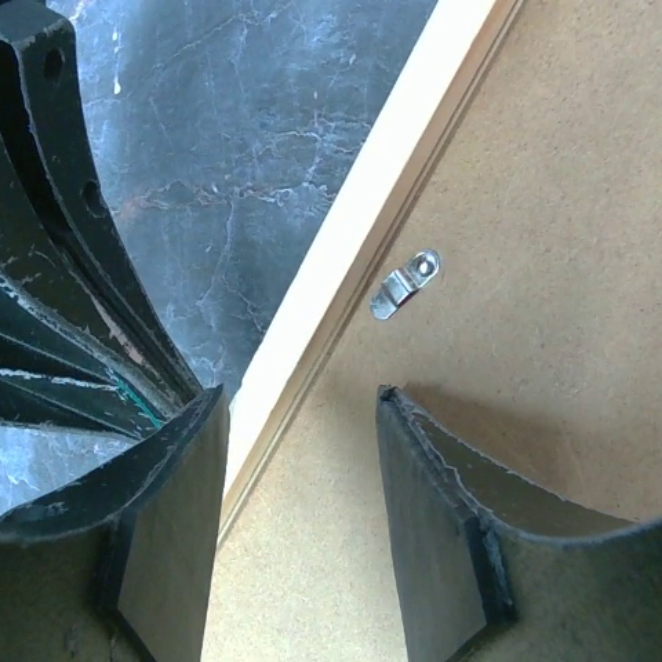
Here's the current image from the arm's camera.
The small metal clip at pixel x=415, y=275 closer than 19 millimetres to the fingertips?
No.
